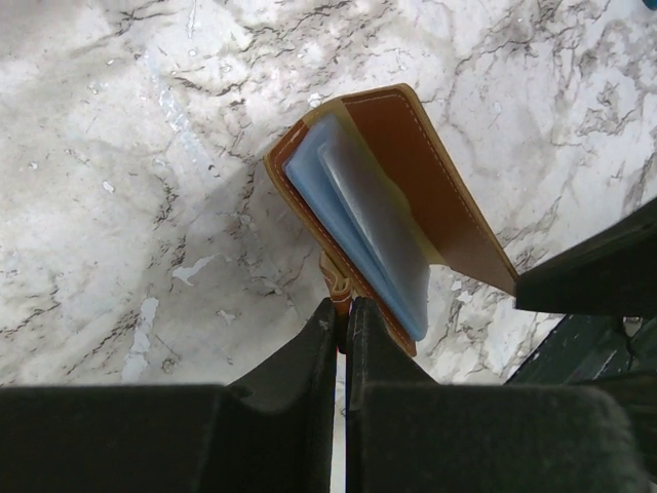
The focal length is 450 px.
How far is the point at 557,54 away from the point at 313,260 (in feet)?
0.79

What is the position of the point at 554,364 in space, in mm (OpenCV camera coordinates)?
(169, 88, 316)

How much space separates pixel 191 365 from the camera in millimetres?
193

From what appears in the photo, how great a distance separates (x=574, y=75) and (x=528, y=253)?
5.52 inches

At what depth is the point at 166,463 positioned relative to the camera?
0.03 metres

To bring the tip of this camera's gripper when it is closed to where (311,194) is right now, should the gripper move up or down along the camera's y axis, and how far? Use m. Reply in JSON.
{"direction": "up", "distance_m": 0.039}

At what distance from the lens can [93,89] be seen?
17.4 centimetres

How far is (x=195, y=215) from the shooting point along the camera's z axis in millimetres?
192

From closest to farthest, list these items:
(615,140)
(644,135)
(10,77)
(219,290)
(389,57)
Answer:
(10,77) < (219,290) < (389,57) < (615,140) < (644,135)

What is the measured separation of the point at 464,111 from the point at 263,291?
16.1cm

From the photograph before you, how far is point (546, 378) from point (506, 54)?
0.747ft

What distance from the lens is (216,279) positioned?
7.76 inches

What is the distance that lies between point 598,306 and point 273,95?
0.530ft

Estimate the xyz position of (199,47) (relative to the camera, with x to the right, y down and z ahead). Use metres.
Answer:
(-0.053, -0.083, 0.191)

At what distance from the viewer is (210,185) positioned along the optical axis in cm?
19.5

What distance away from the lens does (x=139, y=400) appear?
1.34 inches

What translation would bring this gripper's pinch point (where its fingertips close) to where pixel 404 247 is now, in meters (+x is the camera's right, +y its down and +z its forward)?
(0.029, -0.020, 0.053)

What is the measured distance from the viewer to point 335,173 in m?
0.17

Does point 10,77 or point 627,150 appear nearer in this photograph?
point 10,77

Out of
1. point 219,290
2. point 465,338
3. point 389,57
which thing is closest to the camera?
point 219,290

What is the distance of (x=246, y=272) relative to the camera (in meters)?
0.20

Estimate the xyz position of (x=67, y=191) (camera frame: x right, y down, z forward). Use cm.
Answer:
(-9.5, -2.0, 17.1)

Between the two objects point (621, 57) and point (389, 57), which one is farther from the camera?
point (621, 57)

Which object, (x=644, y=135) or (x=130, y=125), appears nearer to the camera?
(x=130, y=125)

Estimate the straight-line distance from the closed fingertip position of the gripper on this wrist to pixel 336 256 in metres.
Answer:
0.03

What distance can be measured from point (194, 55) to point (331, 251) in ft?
0.33

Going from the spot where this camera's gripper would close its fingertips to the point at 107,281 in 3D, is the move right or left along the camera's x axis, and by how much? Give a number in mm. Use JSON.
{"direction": "left", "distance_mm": 91}
